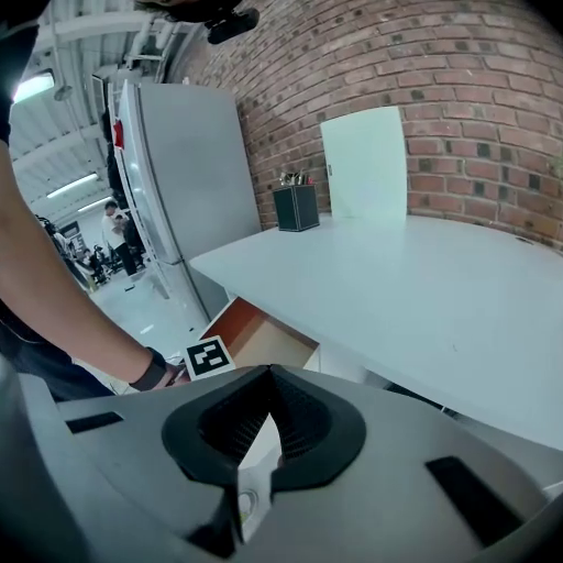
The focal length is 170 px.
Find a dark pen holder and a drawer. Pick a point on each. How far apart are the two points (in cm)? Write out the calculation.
Dark pen holder: at (298, 206), depth ≈ 38.8 cm
Drawer: at (256, 335), depth ≈ 45.1 cm
Offset across the image ≈ 35.5 cm
Depth offset = 45.1 − 38.8 = 6.3 cm
Total distance = √(offset across the image² + depth offset²) = √(35.5² + 6.3²) = 36.1 cm
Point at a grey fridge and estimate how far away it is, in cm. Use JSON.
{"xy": [184, 188], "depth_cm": 59.0}
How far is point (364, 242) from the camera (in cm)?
29.7
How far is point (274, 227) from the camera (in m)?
0.955
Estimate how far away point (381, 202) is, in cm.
41.2
